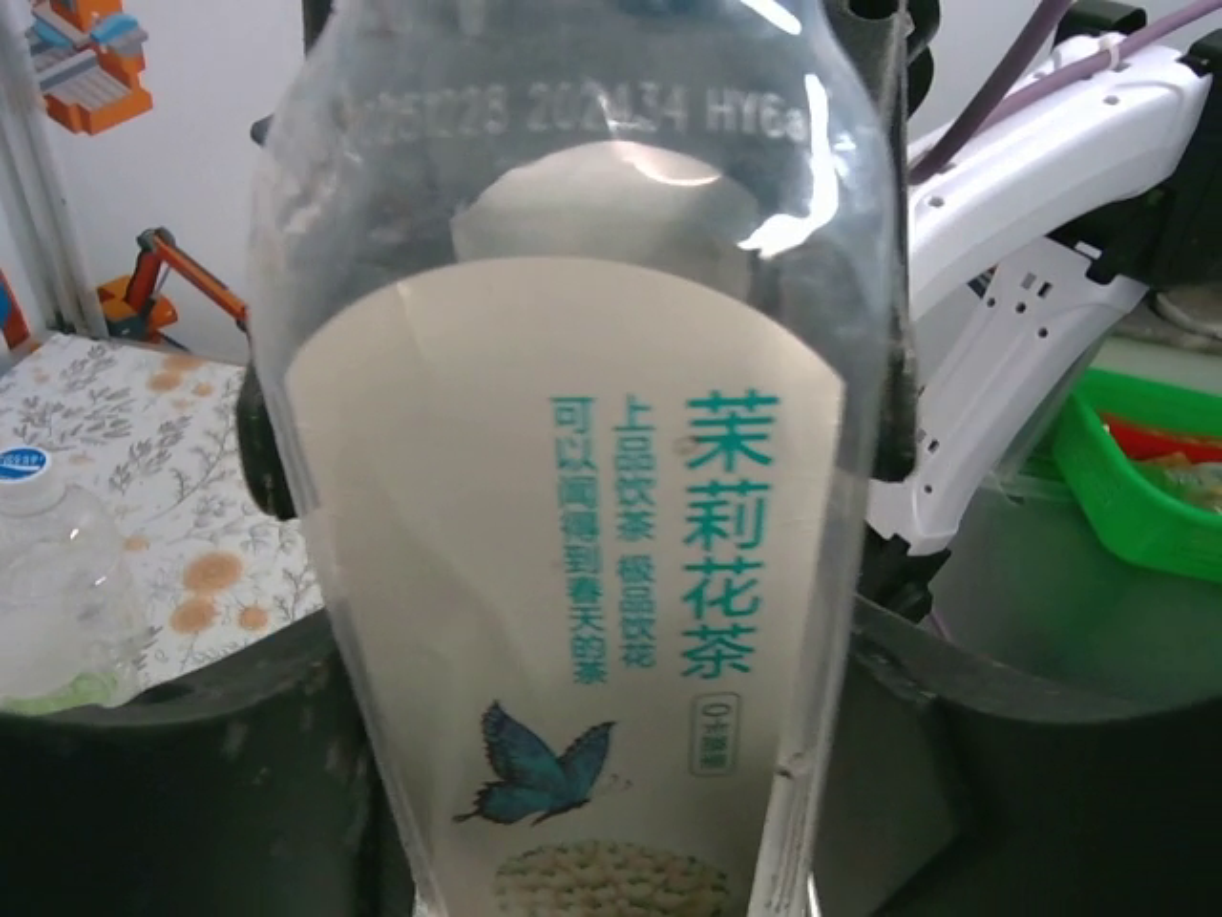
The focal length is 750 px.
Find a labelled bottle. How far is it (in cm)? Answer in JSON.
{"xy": [575, 243], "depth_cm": 5.2}
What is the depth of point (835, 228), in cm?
5.7
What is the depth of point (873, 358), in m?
0.061
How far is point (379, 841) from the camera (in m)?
0.096
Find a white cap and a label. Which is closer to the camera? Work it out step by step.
White cap: at (31, 488), depth ≈ 38.2 cm
Label: at (566, 453), depth ≈ 5.8 cm
Comparison: 5.8 < 38.2
Closer: label
